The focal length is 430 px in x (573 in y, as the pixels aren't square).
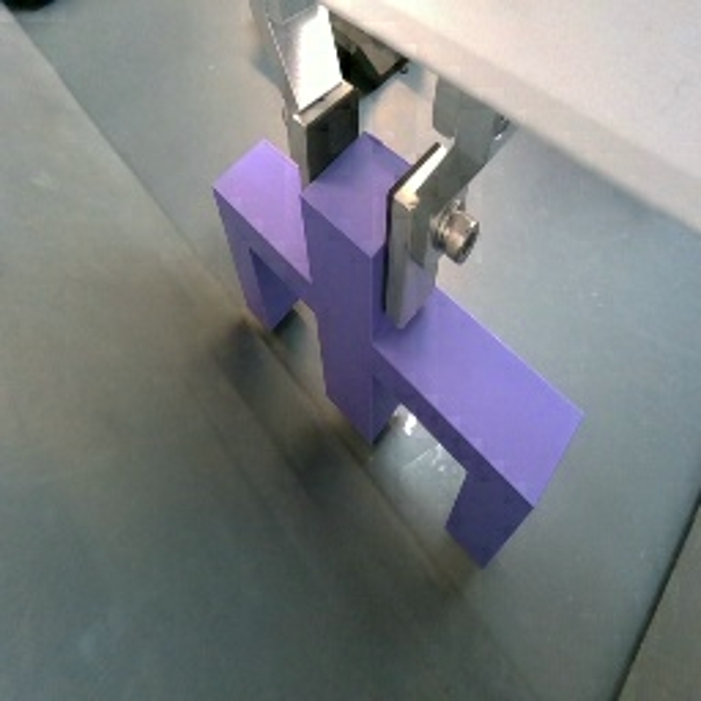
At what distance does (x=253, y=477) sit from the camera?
0.163 metres

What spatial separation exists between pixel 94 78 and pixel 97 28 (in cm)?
5.3

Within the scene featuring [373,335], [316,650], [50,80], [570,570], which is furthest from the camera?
[50,80]

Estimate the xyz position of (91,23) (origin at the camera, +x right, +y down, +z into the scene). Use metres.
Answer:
(-0.219, -0.214, 0.370)

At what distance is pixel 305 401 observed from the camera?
228 mm

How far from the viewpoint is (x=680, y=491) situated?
210 millimetres

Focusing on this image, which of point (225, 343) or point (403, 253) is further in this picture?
point (225, 343)

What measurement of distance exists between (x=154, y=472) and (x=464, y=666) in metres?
0.133

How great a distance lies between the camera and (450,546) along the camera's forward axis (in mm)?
201

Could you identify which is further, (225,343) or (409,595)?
(225,343)

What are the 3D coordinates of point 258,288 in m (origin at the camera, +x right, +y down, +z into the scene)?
(-0.043, -0.023, 0.218)

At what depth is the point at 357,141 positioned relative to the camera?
143mm

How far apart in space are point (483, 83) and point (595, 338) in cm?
21.3

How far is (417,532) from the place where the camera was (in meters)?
0.204

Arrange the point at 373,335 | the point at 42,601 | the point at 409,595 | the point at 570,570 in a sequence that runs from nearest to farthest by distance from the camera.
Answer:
the point at 42,601 < the point at 373,335 < the point at 409,595 < the point at 570,570

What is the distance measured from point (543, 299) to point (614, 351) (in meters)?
0.044

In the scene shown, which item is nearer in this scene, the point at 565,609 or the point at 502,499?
the point at 502,499

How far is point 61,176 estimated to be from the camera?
0.230 metres

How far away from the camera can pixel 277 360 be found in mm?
238

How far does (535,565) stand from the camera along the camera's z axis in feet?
0.650

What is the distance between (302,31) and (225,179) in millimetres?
80

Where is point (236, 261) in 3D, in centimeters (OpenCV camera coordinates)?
(-5.5, -3.4, 22.1)

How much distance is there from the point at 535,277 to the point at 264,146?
0.561ft
